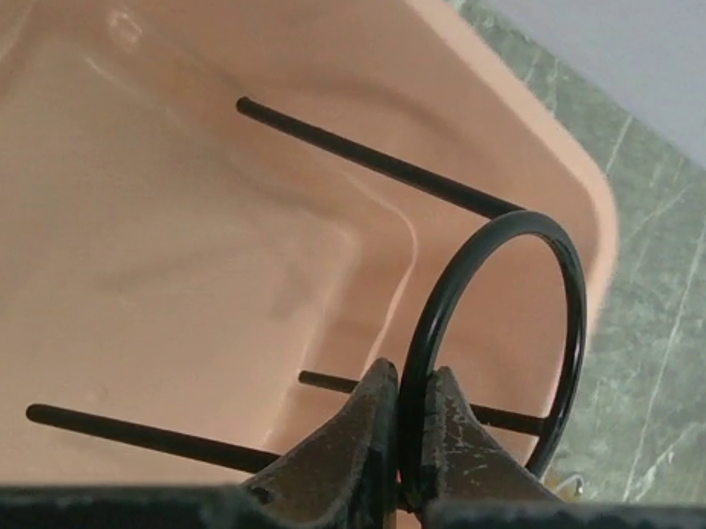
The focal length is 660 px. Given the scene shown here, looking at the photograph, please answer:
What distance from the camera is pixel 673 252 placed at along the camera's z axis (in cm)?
52.4

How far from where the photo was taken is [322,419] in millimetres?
332

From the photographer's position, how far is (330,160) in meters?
0.325

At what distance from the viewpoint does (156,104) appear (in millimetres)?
298

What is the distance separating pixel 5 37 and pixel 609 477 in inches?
17.92

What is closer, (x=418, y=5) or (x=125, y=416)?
(x=418, y=5)

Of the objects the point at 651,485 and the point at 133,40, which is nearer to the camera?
the point at 133,40

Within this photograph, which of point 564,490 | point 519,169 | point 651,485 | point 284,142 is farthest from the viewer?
point 651,485

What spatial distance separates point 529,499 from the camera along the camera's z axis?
73 mm

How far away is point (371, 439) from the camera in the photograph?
0.316 ft

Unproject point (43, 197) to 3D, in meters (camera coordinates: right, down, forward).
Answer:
(-0.118, -0.025, 0.274)

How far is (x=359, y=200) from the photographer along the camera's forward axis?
339 mm

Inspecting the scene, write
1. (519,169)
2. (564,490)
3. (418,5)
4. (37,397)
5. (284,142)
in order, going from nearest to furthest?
(418,5), (519,169), (37,397), (284,142), (564,490)

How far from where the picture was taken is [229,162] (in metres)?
0.315

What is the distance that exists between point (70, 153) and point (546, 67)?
0.303 m

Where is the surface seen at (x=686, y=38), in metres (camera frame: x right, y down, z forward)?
(0.208, -0.141, 0.392)

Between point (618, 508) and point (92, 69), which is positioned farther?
point (92, 69)

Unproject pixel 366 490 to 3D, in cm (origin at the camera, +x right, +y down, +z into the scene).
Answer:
(0.2, 2.7, 7.9)

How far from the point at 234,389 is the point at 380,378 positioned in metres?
0.197

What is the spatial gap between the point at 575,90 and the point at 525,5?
0.265 ft

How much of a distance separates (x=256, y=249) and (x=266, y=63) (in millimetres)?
92

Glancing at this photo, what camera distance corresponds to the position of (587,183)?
0.238 metres

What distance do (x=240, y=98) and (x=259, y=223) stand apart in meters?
0.060
